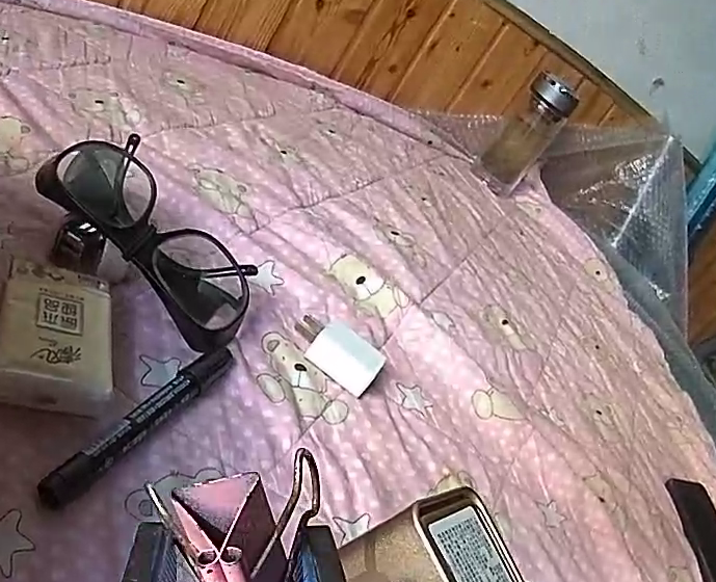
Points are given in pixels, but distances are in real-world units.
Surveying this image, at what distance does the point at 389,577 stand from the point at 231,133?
1.587ft

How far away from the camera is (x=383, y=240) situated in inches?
21.55

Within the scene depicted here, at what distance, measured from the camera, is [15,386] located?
0.778ft

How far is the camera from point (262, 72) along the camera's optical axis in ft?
2.377

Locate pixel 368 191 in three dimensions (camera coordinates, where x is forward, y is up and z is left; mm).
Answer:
(624, 97, -12)

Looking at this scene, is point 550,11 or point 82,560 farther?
point 550,11

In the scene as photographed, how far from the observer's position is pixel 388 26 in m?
0.758

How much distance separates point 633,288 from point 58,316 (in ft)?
2.924

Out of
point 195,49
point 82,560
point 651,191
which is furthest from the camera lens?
point 651,191

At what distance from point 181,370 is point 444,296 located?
292 mm

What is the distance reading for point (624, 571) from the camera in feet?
1.313

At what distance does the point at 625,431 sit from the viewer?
22.70 inches

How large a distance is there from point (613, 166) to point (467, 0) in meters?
0.417

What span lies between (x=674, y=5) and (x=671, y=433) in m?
0.661

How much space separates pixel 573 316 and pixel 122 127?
514 mm

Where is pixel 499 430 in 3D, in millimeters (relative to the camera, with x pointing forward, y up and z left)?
(439, -96, -102)

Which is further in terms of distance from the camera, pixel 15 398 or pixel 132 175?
pixel 132 175

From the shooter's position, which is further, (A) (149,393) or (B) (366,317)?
(B) (366,317)

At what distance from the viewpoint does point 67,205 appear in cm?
31.0

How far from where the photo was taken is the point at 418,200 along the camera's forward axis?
684 mm

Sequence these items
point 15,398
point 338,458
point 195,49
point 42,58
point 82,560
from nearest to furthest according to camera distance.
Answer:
point 82,560, point 15,398, point 338,458, point 42,58, point 195,49

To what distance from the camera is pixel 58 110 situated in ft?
1.452

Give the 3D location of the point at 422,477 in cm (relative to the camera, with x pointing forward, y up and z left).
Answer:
(36.2, -10.7, -4.0)
